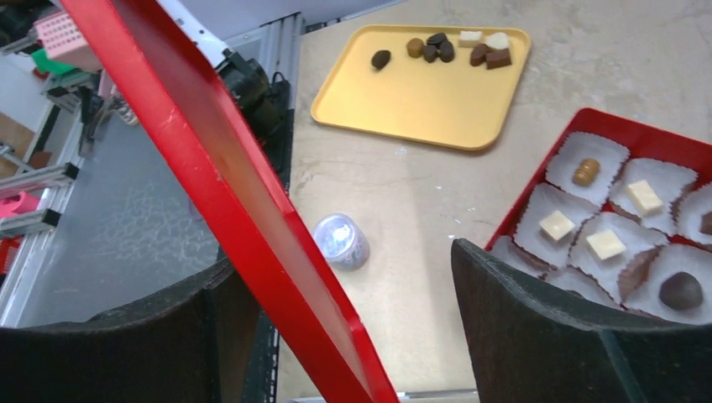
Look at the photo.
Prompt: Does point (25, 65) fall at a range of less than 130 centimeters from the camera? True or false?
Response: false

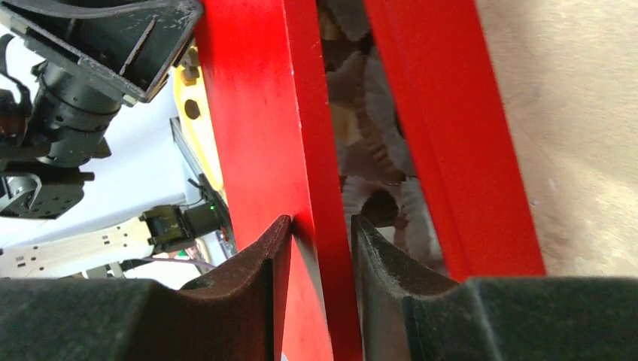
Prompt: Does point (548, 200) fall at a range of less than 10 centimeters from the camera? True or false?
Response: false

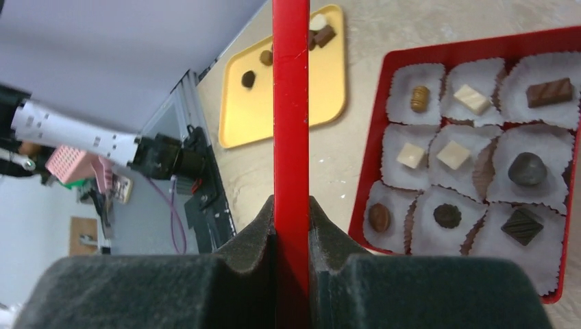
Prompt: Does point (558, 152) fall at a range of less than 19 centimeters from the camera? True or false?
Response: false

